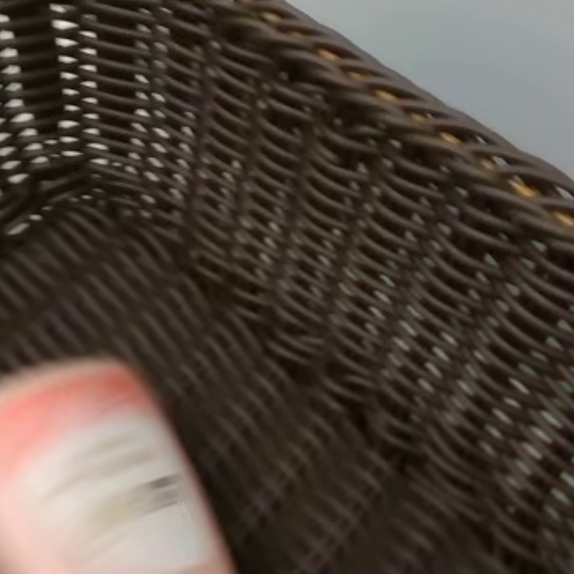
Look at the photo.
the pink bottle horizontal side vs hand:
left
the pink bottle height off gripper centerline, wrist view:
108 millimeters down
